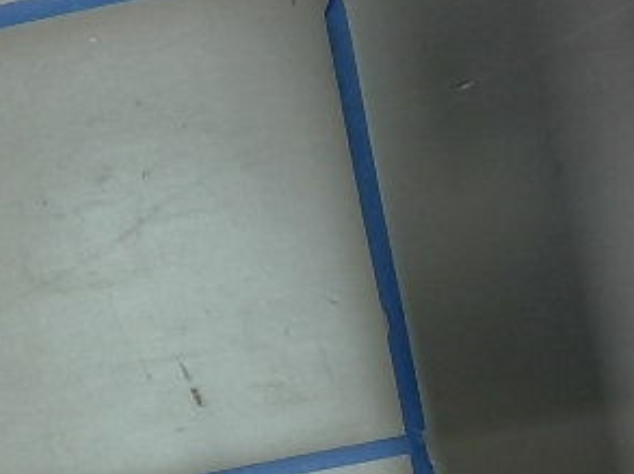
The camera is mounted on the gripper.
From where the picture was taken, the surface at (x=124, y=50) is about 45.7 centimetres away.
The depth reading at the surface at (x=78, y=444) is 49.1 centimetres.
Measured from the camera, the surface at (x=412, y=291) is 47.4 centimetres away.
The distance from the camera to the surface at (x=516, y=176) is 46.3 centimetres.
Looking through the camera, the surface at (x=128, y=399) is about 48.6 centimetres away.
